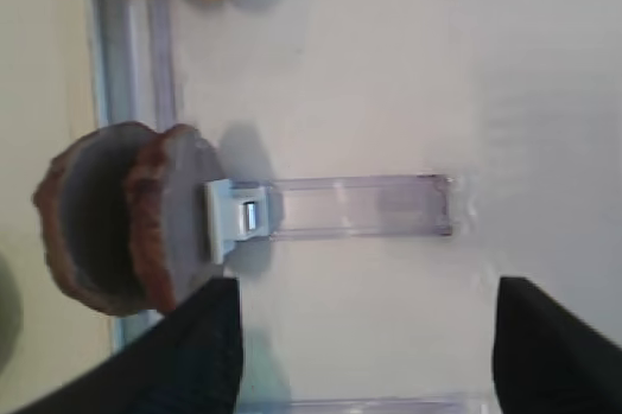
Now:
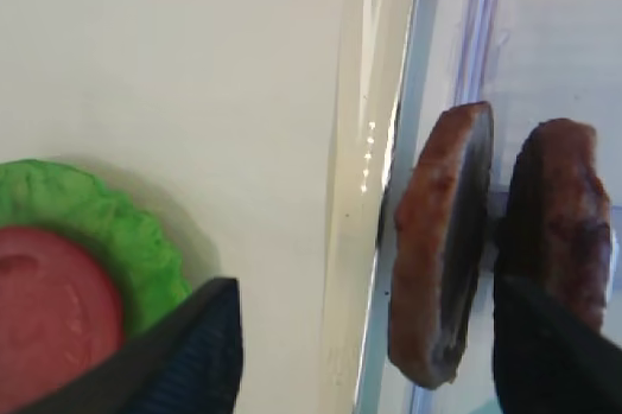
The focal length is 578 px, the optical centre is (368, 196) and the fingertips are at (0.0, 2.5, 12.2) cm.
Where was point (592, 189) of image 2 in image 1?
[151, 161]
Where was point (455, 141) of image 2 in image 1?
[74, 148]
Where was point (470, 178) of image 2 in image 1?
[108, 169]
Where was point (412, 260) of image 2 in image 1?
[44, 223]
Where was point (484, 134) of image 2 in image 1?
[124, 142]
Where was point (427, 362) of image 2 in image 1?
[76, 289]
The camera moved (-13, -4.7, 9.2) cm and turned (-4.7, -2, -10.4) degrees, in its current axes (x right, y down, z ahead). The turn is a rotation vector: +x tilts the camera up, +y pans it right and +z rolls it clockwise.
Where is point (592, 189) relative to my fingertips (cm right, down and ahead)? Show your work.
Match in image 1: (151, 161)
Lens distortion: small
Corrected for the turn = (151, 161) rotated by (4.7, 2, 10.4) degrees = (185, 77)
Parallax in x = 185 - 592 = -407 px
Pixels from centre = 185 - 368 = -183 px
Depth = (focal length × move right - pixels from centre × move ahead) / parallax = (578 × (-13) - (-183) × 9.2) / (-407) = (-7514 - (-1683.6)) / (-407) = -5830.4 / (-407) = 14.3 cm
Right of the camera = (x - centre x) × depth / focal length = (592 - 368) × 14.3 / 578 = 5.5 cm
Down from the camera = (y - centre y) × depth / focal length = (189 - 196) × 14.3 / 578 = -0.2 cm
Offset = (right, down, depth) - fingertips = (5.5, -0.2, 14.3) - (0.0, 2.5, 12.2) = (5.5, -2.7, 2.1) cm
Between the fingers? no
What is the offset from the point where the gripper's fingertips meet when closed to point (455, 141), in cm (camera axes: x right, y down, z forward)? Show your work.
Match in image 1: (74, 148)
Lens distortion: small
Corrected for the turn = (74, 148) rotated by (4.7, 2, 10.4) degrees = (113, 51)
Parallax in x = 113 - 455 = -342 px
Pixels from centre = 113 - 368 = -255 px
Depth = (focal length × move right - pixels from centre × move ahead) / parallax = (578 × (-13) - (-255) × 9.2) / (-342) = (-7514 - (-2346)) / (-342) = -5168 / (-342) = 15.1 cm
Right of the camera = (x - centre x) × depth / focal length = (455 - 368) × 15.1 / 578 = 2.3 cm
Down from the camera = (y - centre y) × depth / focal length = (141 - 196) × 15.1 / 578 = -1.4 cm
Offset = (right, down, depth) - fingertips = (2.3, -1.4, 15.1) - (0.0, 2.5, 12.2) = (2.3, -3.9, 2.9) cm
Between the fingers? no
